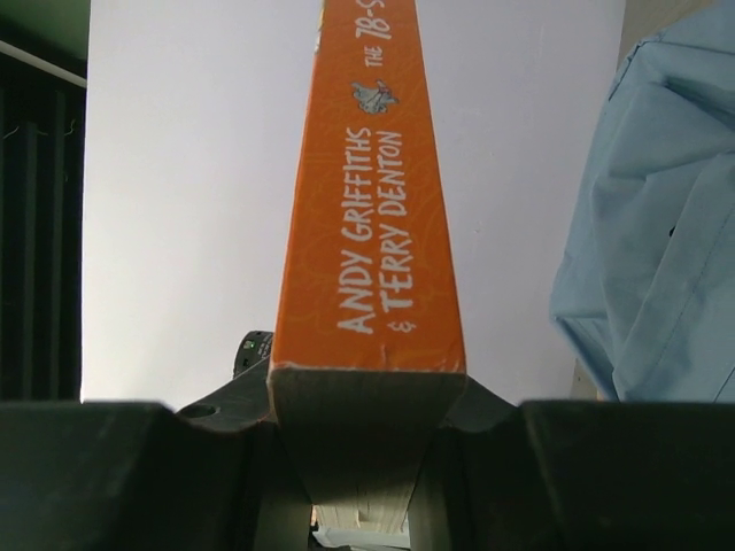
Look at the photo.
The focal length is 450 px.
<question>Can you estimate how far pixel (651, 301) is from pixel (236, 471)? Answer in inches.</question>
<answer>13.3 inches</answer>
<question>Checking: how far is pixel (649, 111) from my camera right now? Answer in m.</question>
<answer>0.335 metres</answer>
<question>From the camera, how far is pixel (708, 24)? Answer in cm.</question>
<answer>30.3 centimetres</answer>
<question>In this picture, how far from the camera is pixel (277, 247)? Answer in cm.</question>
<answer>79.9 centimetres</answer>
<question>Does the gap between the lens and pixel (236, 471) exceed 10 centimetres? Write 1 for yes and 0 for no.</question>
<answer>0</answer>
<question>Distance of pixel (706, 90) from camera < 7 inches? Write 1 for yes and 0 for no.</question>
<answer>0</answer>
